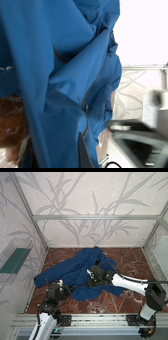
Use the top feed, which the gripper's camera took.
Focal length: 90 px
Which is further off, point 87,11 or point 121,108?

Point 121,108

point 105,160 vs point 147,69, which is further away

Point 147,69

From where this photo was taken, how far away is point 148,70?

883 mm

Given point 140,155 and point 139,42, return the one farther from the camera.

Point 139,42

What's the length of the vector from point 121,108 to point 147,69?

401 mm

